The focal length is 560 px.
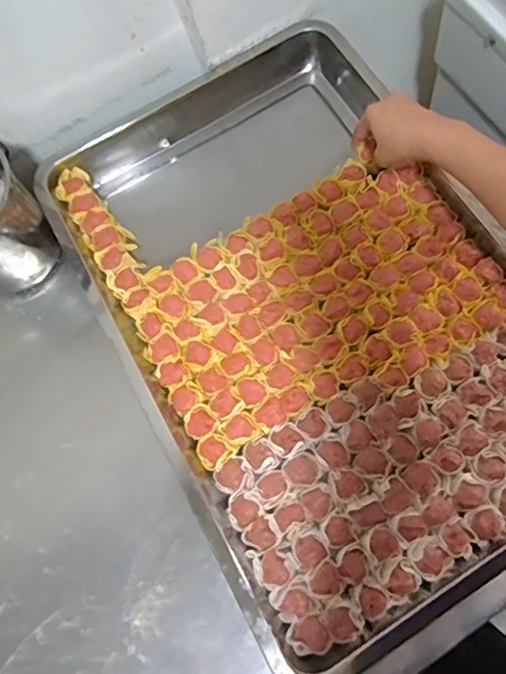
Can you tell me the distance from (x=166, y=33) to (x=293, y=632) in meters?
0.60

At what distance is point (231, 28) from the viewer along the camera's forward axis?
1.948ft

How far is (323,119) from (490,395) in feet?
1.23

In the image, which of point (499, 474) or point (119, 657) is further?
point (119, 657)

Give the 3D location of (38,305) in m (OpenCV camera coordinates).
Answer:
(-0.236, -0.037, 0.643)

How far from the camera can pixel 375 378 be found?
0.52 meters

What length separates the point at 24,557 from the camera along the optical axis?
0.56 metres

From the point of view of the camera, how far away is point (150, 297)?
0.58 metres

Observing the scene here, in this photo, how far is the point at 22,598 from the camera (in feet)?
1.82

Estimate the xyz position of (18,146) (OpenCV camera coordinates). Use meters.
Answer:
(-0.262, -0.217, 0.641)

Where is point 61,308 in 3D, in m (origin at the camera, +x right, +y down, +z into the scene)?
(-0.211, -0.034, 0.643)

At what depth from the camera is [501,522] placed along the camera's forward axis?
47.6cm

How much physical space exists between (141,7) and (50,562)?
55.4cm

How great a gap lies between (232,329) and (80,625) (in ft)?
0.99

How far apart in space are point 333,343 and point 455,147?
209 millimetres

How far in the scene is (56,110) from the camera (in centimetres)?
63.2

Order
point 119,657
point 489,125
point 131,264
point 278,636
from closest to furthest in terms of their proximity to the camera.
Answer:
point 278,636, point 119,657, point 131,264, point 489,125

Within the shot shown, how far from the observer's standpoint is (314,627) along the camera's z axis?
481mm

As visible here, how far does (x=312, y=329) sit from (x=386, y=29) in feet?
1.49

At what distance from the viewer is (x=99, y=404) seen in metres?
0.61

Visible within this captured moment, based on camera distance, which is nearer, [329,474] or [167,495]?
[329,474]

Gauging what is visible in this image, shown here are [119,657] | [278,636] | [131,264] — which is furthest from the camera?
[131,264]
